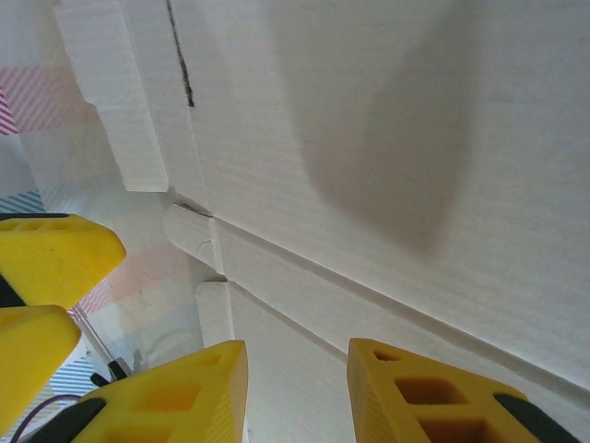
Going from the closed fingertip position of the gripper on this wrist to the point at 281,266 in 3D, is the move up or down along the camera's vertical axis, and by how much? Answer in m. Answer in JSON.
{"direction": "up", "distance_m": 0.019}

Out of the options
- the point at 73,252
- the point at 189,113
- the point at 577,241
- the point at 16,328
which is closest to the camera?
the point at 577,241

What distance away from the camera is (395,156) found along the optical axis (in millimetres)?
83

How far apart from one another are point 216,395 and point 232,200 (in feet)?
0.281

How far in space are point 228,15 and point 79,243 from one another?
0.123 meters

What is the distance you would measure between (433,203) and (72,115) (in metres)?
0.271

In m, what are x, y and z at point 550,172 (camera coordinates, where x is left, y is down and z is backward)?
(-0.045, -0.009, -0.063)

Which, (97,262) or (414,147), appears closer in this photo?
(414,147)

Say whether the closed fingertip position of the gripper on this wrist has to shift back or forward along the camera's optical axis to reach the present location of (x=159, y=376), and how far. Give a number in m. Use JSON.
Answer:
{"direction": "back", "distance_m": 0.021}

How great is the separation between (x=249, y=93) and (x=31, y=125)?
0.378 m

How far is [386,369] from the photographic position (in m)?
0.072

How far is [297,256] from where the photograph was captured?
0.123 metres

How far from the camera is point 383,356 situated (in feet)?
0.264

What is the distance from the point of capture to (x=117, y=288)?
334 mm

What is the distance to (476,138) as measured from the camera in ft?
0.228

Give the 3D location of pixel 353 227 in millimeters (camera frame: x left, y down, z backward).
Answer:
(-17, 1, -100)

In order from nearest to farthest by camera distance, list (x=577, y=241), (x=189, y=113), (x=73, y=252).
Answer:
(x=577, y=241)
(x=189, y=113)
(x=73, y=252)

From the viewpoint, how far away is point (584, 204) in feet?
0.199

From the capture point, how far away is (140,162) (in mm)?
183

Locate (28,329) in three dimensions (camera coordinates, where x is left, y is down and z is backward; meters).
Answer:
(0.079, 0.032, -0.108)

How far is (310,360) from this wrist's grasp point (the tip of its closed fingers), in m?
0.049

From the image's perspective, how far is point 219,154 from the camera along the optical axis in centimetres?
13.6

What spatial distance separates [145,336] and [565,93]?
0.334 metres

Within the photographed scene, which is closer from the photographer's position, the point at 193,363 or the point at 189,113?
the point at 193,363

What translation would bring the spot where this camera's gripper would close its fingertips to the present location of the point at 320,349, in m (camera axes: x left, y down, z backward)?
(-0.009, 0.011, -0.038)

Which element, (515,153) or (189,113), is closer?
(515,153)
